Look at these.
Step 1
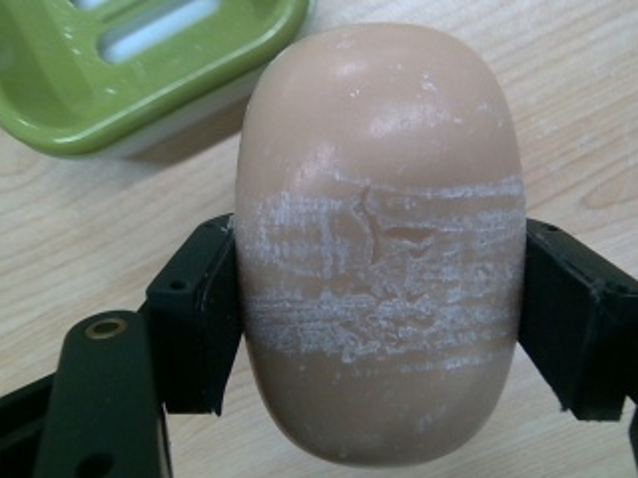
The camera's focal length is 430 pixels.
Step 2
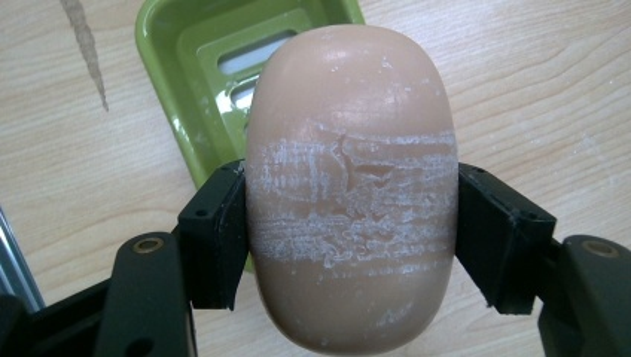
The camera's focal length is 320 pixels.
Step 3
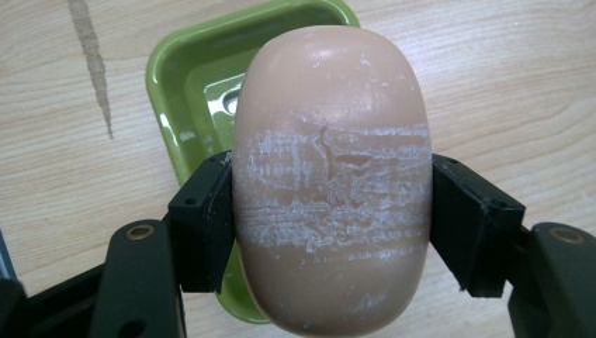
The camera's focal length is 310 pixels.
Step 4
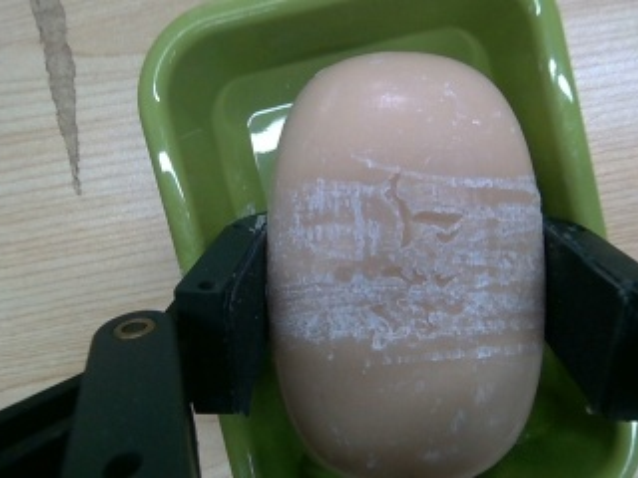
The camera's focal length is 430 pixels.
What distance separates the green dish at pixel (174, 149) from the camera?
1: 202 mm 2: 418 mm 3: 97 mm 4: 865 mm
3: 97 mm
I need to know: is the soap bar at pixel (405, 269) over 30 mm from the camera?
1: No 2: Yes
2: Yes
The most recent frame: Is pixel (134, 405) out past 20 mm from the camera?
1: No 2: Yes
2: Yes
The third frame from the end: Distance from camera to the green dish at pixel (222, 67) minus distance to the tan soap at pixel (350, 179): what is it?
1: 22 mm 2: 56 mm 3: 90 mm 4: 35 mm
3: 90 mm
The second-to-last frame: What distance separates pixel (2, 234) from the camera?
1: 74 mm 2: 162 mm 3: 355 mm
2: 162 mm
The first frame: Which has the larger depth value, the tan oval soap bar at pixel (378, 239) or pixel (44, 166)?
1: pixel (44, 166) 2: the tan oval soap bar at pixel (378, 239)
1: pixel (44, 166)
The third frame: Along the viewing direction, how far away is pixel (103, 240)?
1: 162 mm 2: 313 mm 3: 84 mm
1: 162 mm
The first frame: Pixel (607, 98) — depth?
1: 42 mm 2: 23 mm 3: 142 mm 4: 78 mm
3: 142 mm
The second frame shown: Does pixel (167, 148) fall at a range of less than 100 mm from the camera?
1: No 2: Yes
1: No
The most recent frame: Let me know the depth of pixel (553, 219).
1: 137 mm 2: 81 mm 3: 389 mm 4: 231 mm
2: 81 mm
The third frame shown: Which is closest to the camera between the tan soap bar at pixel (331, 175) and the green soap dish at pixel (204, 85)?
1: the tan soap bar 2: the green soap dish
1: the tan soap bar
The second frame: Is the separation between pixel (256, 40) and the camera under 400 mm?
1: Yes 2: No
1: Yes
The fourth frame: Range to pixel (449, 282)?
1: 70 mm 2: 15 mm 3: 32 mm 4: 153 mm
1: 70 mm
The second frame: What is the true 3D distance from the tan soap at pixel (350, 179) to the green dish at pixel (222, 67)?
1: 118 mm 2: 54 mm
1: 118 mm
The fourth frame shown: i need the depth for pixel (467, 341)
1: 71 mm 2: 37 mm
1: 71 mm
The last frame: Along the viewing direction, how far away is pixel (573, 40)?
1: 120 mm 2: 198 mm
1: 120 mm
